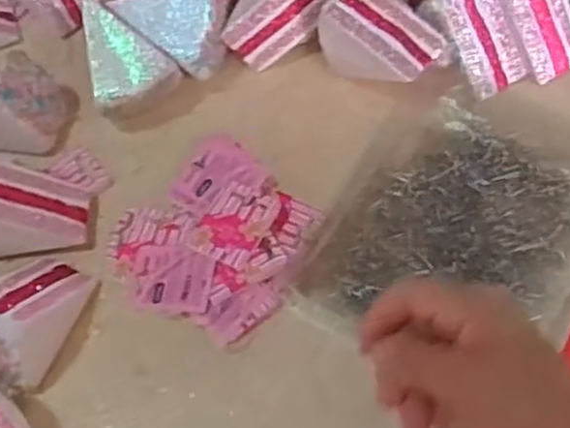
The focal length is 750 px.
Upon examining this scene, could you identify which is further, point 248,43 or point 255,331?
point 248,43

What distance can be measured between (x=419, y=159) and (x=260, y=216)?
0.447 ft

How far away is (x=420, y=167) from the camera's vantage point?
1.905ft

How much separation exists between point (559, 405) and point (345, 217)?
0.255 metres

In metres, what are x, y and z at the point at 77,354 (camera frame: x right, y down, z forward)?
(-0.143, 0.098, 0.527)

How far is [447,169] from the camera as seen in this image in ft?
1.874

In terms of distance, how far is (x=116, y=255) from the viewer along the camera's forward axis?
560 mm

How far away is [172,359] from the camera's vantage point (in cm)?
52.4

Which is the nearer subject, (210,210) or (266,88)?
(210,210)

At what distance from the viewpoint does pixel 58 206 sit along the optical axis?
0.560 metres

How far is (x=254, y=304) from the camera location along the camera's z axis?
524 mm

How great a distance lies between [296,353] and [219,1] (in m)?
0.286

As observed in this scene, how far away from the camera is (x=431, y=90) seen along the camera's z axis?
608mm

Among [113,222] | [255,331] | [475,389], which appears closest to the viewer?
[475,389]

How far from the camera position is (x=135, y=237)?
0.564 meters

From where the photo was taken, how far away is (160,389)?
51.8 cm

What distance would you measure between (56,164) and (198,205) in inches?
4.96

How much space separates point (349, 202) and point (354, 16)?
142mm

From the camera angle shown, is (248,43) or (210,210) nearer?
(210,210)

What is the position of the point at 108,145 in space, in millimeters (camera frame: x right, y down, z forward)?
(-144, -56, 621)

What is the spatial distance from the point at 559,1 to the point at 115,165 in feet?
1.268

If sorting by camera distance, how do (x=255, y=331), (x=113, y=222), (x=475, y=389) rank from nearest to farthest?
(x=475, y=389)
(x=255, y=331)
(x=113, y=222)

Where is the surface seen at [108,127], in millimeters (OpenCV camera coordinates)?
(-146, -72, 630)
